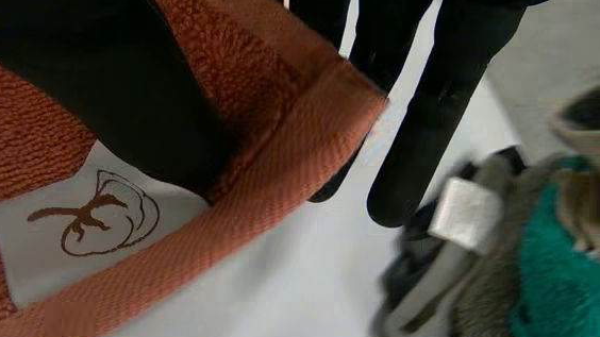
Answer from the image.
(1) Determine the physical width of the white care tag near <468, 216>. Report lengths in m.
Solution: 0.03 meters
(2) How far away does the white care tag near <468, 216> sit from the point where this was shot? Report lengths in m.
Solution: 0.25 meters
